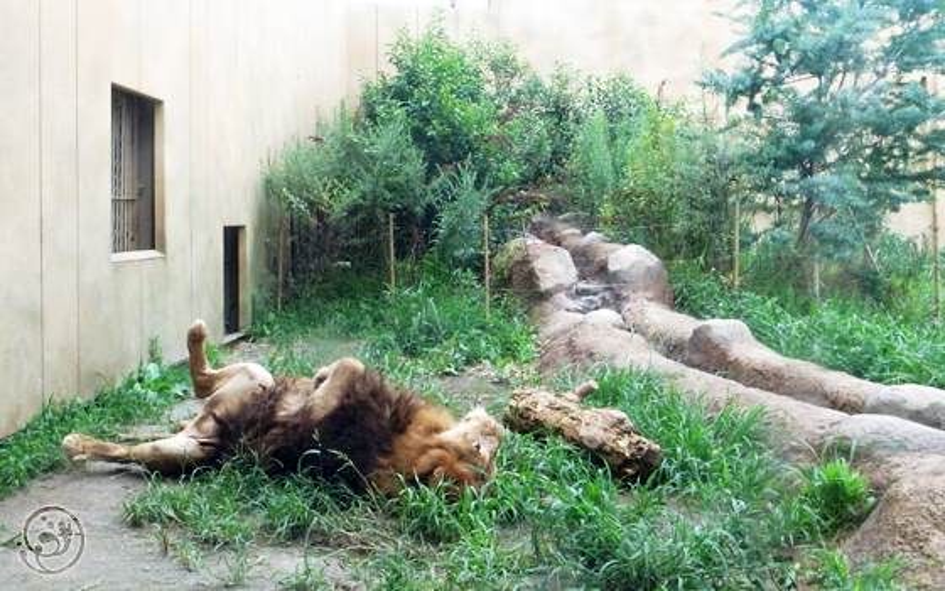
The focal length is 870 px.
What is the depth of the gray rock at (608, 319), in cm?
713.7
